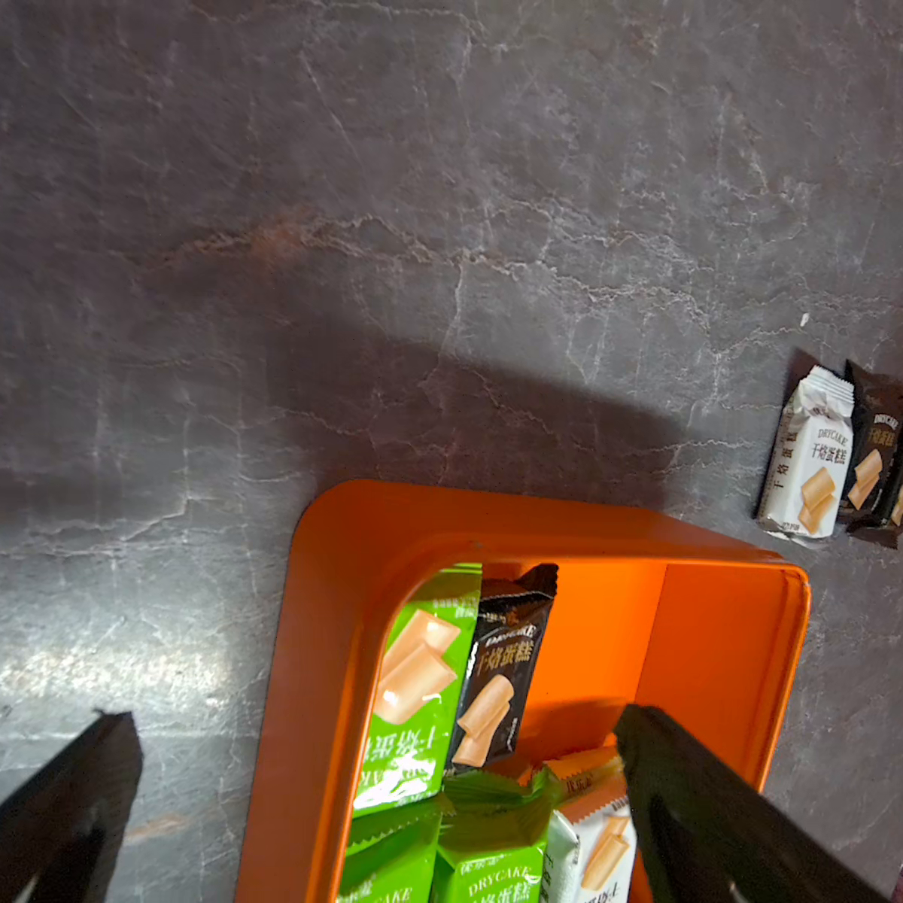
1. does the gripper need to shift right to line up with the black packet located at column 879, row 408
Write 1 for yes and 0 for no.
1
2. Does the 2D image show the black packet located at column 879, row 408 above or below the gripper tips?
Above.
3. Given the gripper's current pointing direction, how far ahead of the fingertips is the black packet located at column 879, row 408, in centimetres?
20 centimetres forward.
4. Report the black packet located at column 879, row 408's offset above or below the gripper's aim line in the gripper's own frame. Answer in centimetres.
2 centimetres down.
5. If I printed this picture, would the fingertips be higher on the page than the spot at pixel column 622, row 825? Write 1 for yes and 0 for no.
1.
